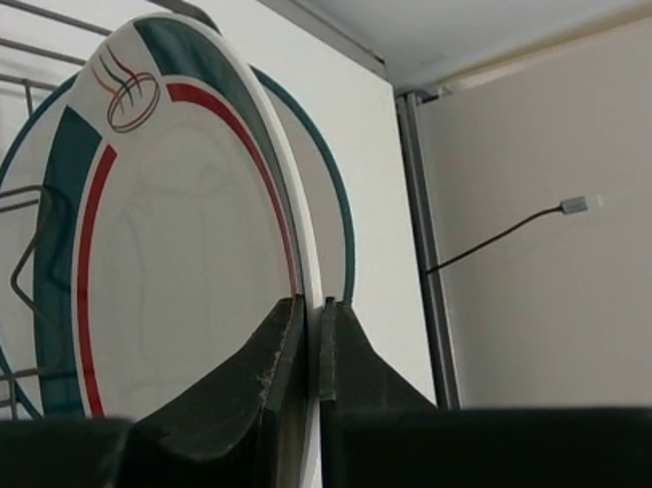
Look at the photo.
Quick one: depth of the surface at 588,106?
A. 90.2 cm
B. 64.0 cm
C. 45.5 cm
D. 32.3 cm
A.
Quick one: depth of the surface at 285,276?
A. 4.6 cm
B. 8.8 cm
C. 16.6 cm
C.
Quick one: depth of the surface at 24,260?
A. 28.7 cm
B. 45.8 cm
A.
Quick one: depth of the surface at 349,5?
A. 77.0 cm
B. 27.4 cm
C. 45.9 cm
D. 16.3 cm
A.
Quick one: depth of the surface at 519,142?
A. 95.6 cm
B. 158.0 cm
A.
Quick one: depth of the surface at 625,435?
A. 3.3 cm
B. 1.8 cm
A.
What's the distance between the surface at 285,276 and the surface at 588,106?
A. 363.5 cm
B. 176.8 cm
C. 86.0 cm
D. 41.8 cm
C.
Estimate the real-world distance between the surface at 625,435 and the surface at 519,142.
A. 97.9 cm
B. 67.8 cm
A.
